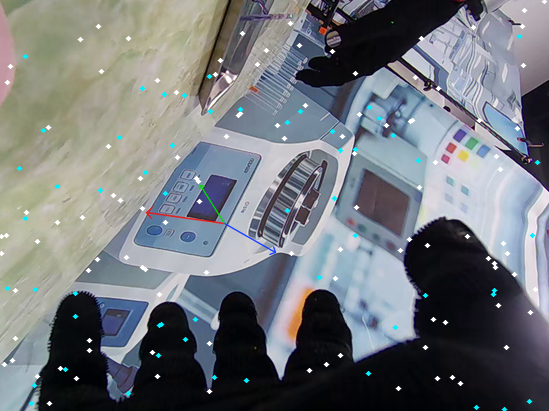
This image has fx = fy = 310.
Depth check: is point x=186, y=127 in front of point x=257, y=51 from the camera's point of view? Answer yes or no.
Yes.
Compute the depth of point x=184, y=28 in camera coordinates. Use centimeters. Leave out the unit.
26.6
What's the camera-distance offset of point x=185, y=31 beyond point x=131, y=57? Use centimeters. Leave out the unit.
5.5
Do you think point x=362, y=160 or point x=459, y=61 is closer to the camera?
point x=362, y=160
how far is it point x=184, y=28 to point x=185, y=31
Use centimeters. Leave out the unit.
0.6
